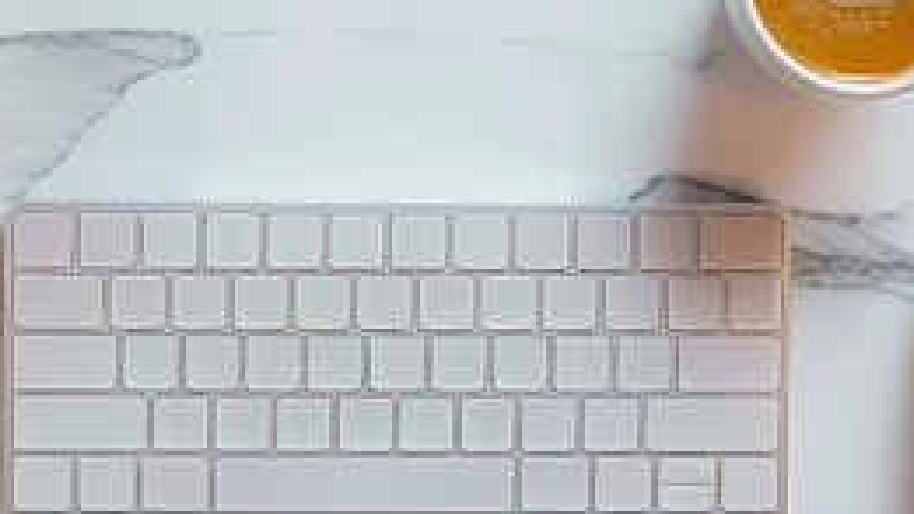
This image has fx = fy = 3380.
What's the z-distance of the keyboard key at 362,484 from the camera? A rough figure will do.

108 cm.

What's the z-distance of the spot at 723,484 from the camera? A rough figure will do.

108 cm.

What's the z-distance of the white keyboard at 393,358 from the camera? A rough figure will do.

108 cm.

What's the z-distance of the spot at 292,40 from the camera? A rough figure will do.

110 cm.

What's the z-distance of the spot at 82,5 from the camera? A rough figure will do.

110 cm.

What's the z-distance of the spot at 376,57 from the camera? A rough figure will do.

110 cm.

